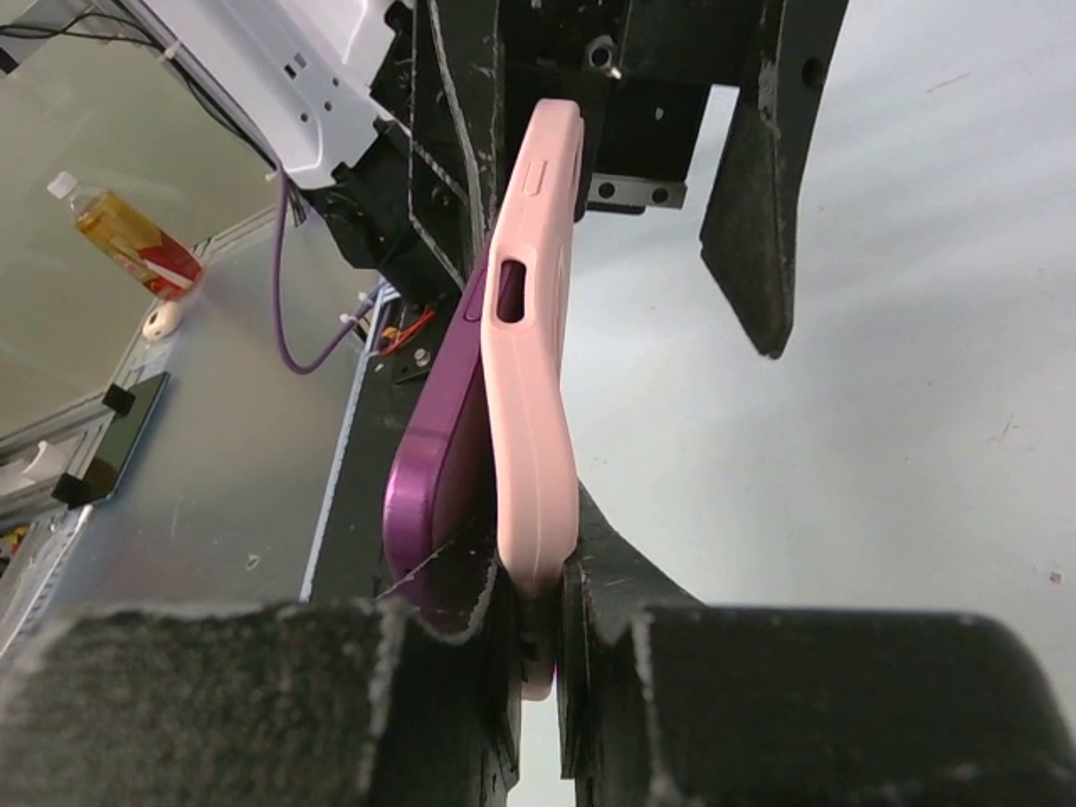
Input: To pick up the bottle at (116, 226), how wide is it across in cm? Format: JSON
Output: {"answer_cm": 6.7}
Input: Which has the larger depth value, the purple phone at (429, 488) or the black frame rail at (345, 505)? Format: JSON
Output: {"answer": "black frame rail"}
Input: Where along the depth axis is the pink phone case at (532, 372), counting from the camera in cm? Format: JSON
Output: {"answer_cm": 10.5}
